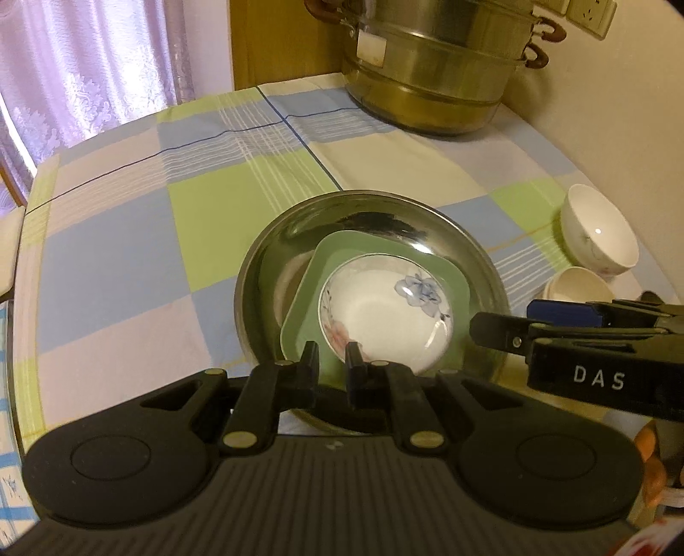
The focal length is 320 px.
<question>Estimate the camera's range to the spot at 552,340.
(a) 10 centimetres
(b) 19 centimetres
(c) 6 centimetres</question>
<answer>a</answer>
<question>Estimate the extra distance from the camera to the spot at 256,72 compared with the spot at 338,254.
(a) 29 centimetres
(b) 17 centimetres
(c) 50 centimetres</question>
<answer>b</answer>
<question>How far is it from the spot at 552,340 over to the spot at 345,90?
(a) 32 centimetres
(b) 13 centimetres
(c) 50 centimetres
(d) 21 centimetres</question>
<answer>c</answer>
